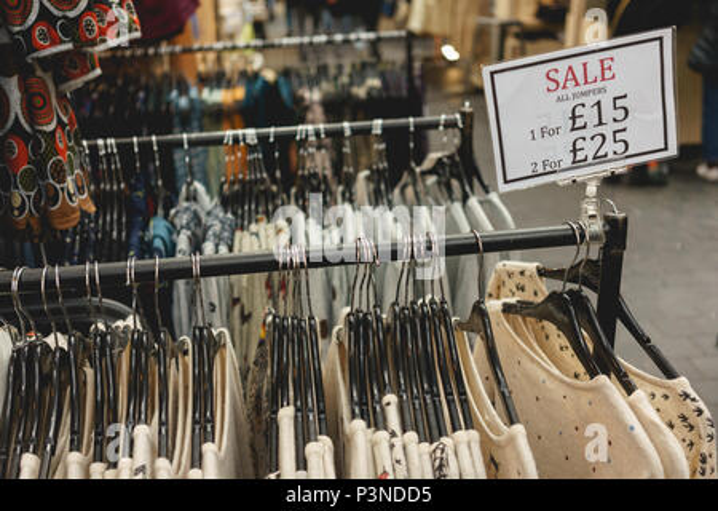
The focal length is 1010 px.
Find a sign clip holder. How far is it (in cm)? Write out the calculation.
Pixel: (592, 202)
Edge pixels: (592, 174), (592, 241)
Apparent span = 241 - 174 = 67 px
Actual span ≈ 8.3 cm
Depth = focal length · actual span / apparent span = 1010 · 8.3 / 67 = 125.1 cm
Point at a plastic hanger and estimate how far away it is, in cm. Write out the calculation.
Pixel: (297, 372)
Edge pixels: (291, 248), (300, 470)
Apparent span = √((300 - 291)² + (470 - 248)²) = 222 px
Actual span ≈ 25.5 cm
Depth = focal length · actual span / apparent span = 1010 · 25.5 / 222 = 116.0 cm
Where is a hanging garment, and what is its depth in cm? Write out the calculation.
Pixel: (570, 415)
Edge pixels: (487, 305), (659, 478)
Apparent span = √((659 - 487)² + (478 - 305)²) = 244 px
Actual span ≈ 27.8 cm
Depth = focal length · actual span / apparent span = 1010 · 27.8 / 244 = 115.1 cm
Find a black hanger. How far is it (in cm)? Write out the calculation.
Pixel: (197, 368)
Edge pixels: (197, 467), (198, 256)
Apparent span = √((198 - 197)² + (467 - 256)²) = 211 px
Actual span ≈ 24.1 cm
Depth = focal length · actual span / apparent span = 1010 · 24.1 / 211 = 115.4 cm
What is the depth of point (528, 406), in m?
1.23
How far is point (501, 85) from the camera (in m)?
1.19
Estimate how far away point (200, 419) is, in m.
1.12
